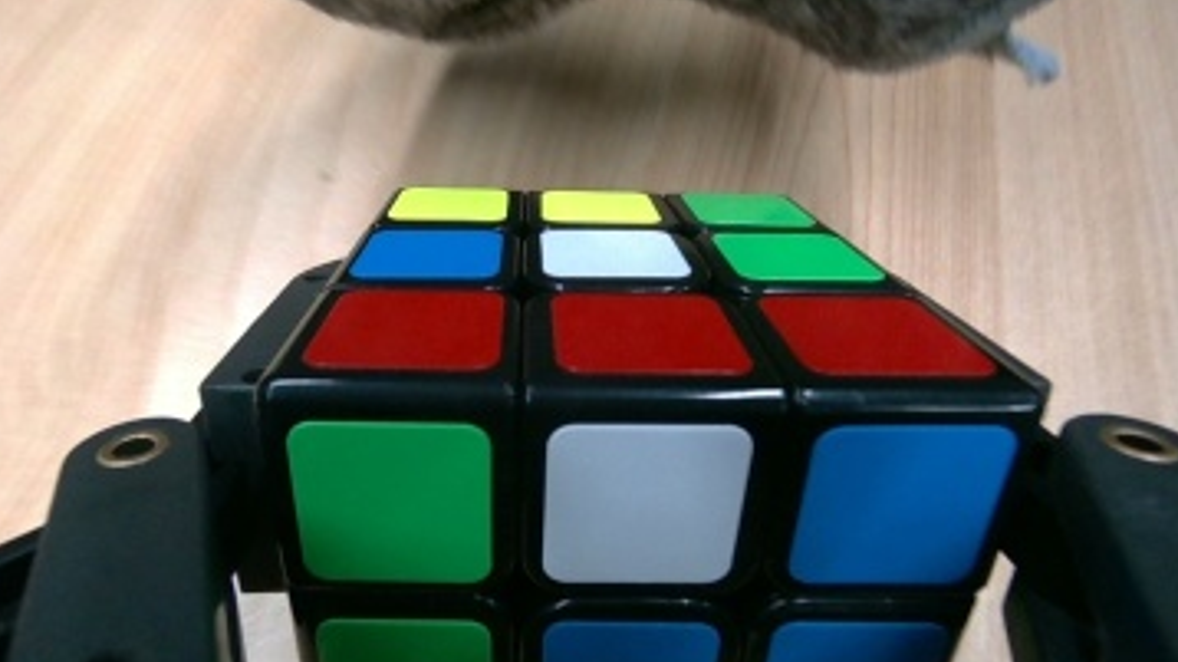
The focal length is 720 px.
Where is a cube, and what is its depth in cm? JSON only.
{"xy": [633, 426], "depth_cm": 6.2}
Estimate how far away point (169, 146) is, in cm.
18.1
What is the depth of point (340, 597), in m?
0.069
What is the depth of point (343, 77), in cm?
19.0
